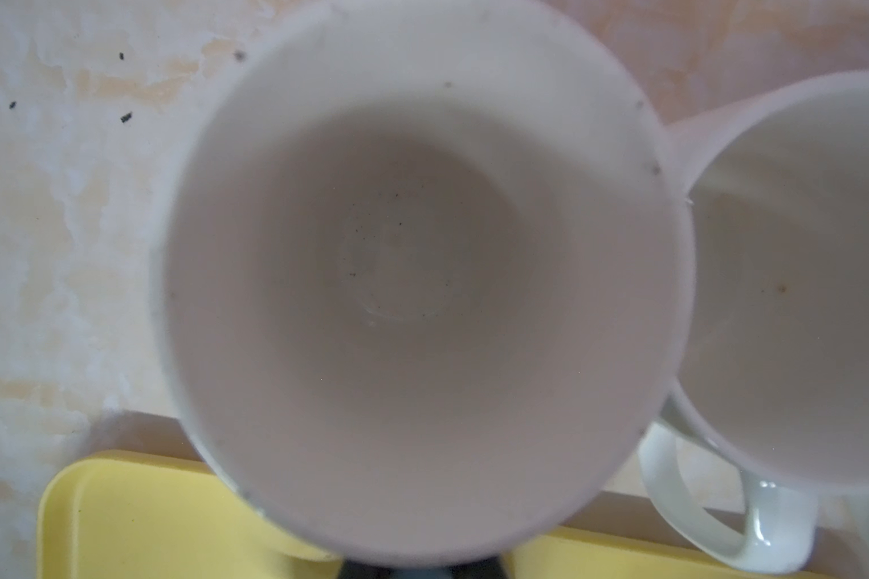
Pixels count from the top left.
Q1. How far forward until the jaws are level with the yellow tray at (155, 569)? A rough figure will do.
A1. 0.05 metres

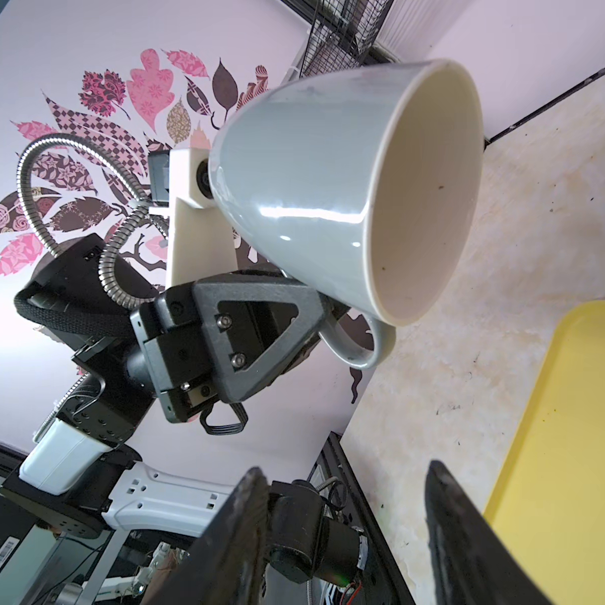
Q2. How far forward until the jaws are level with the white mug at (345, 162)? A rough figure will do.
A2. 0.04 metres

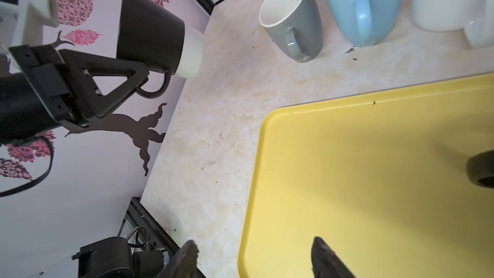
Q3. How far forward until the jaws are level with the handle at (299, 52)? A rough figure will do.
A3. 0.25 metres

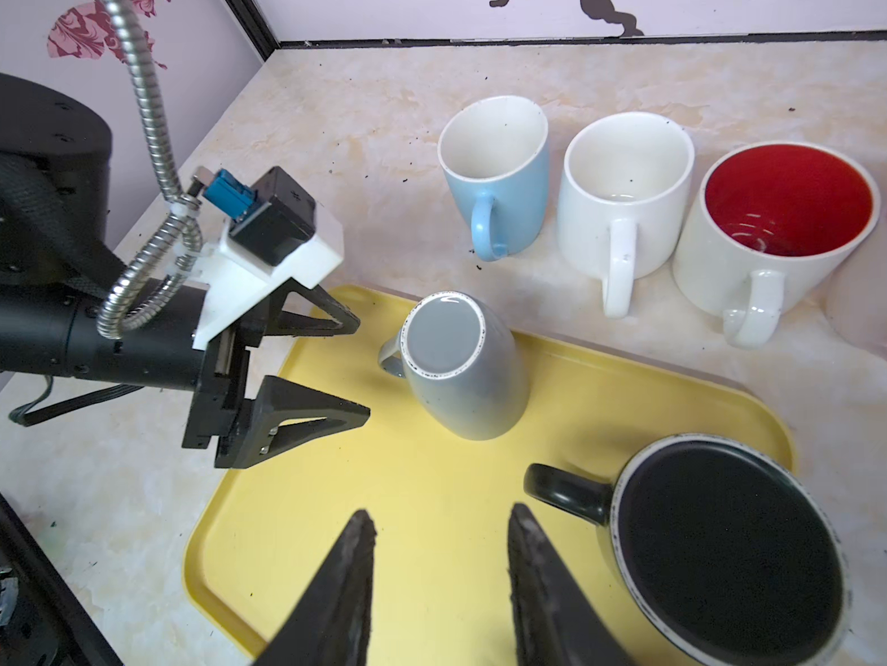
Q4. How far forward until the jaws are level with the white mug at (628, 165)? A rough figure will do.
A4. 0.25 metres

